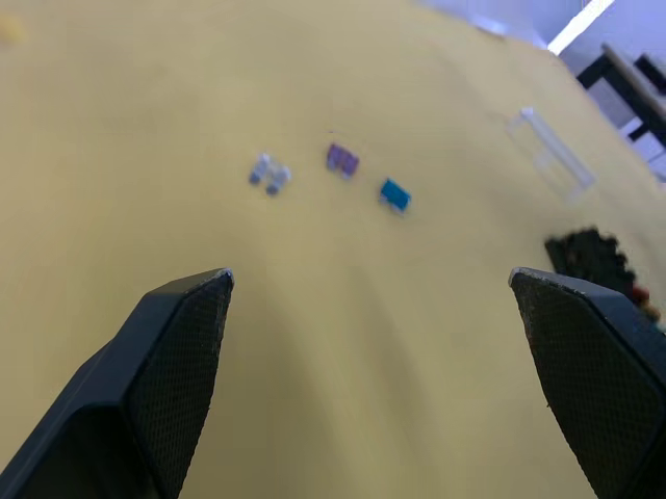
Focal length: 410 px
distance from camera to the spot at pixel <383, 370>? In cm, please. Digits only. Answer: 17.2
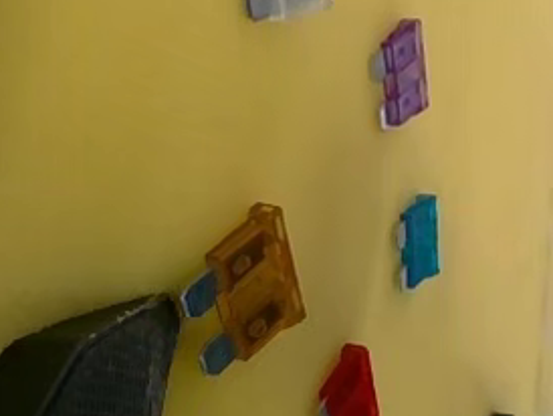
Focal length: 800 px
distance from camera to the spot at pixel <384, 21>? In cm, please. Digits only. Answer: 15.9
